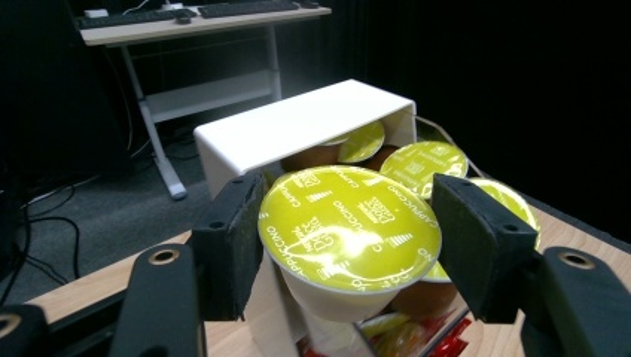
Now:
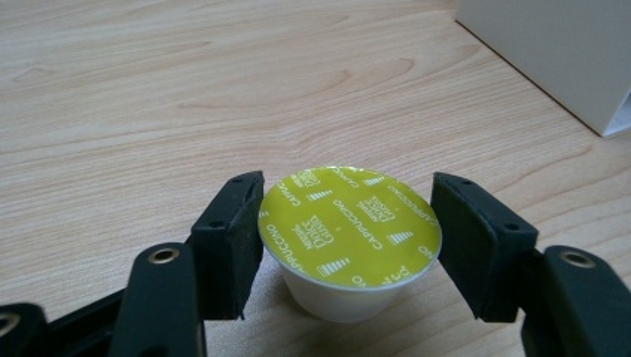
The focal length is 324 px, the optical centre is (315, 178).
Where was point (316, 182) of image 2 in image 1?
moved
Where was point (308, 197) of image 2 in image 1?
moved
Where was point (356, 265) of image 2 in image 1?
moved
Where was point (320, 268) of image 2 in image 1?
moved
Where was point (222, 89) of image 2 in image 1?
out of view
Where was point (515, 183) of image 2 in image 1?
out of view
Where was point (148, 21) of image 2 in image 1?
out of view
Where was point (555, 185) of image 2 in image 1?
out of view
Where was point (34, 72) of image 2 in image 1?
out of view
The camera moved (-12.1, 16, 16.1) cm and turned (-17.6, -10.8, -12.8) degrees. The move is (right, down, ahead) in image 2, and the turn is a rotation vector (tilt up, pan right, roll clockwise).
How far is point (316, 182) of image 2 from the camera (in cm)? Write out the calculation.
Match in image 1: it moved, so can't triangulate
Depth: about 9.3 cm
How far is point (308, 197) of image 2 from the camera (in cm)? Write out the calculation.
Match in image 1: it moved, so can't triangulate
Depth: about 8.8 cm
